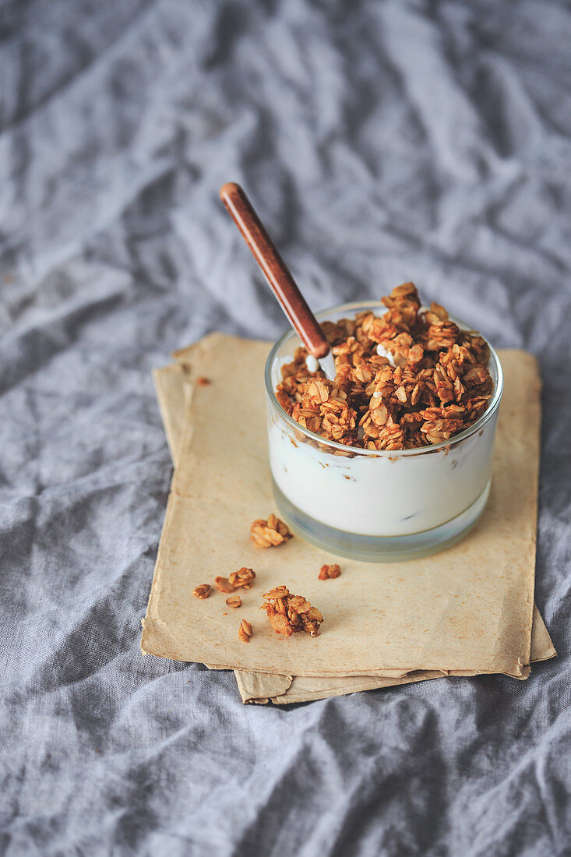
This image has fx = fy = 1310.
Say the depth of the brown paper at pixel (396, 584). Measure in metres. Looking through the camera, the brown paper at pixel (396, 584) is about 0.548 metres away.
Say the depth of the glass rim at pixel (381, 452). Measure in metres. Looking through the camera, the glass rim at pixel (381, 452) is about 0.514 metres away.
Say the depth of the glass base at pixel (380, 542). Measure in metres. Looking through the camera, the glass base at pixel (380, 542) is about 0.550 metres away.
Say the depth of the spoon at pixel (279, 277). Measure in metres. Looking through the camera, the spoon at pixel (279, 277) is about 0.541 metres away.
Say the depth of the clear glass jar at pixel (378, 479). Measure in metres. Looking through the camera, the clear glass jar at pixel (378, 479) is about 0.524 metres away.
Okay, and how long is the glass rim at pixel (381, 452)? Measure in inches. Taking its longest dimension, the glass rim at pixel (381, 452) measures about 3.7 inches.
